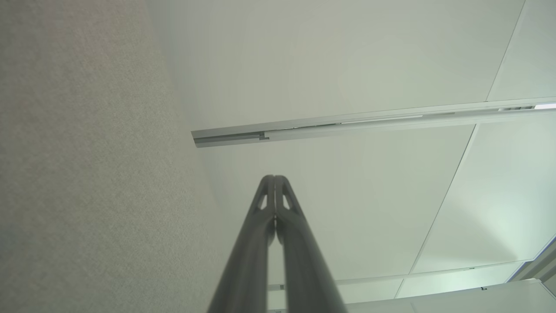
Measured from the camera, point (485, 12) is 607 millimeters away.
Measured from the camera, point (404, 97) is 726 millimeters away.
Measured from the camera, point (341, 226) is 1037 millimeters away.
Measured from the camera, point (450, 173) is 911 millimeters away.
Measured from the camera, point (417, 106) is 746 millimeters away.
